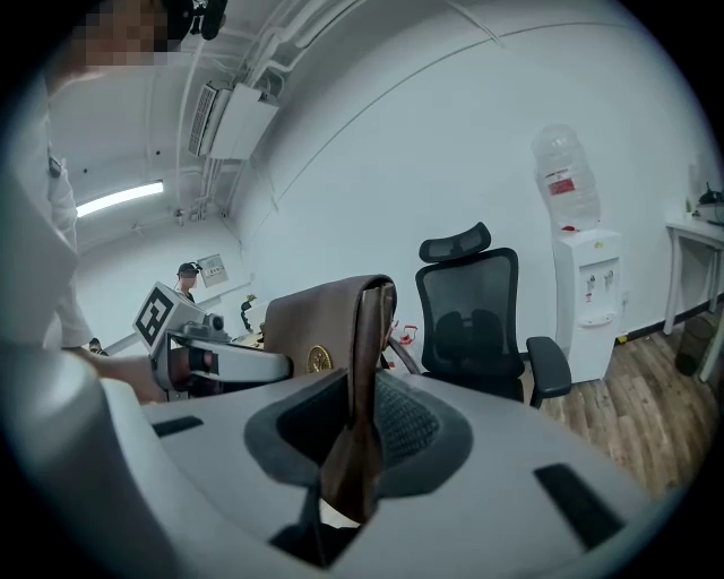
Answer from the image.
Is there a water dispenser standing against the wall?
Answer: Yes, a white water dispenser with a large bottle on top stands against the wall.
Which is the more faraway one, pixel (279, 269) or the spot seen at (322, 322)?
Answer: pixel (279, 269)
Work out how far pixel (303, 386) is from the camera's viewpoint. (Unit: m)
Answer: 0.083
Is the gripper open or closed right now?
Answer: The gripper looks closed on the edge of a brown leather-like item.
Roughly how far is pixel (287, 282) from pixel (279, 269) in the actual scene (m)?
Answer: 0.229
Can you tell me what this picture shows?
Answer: A fisheye view of a white-walled room shows a gripper at a brown leather-like item with a gold emblem, with a black office chair and a water dispenser behind it, and people at the left.
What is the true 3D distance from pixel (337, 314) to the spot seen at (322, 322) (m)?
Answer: 0.017
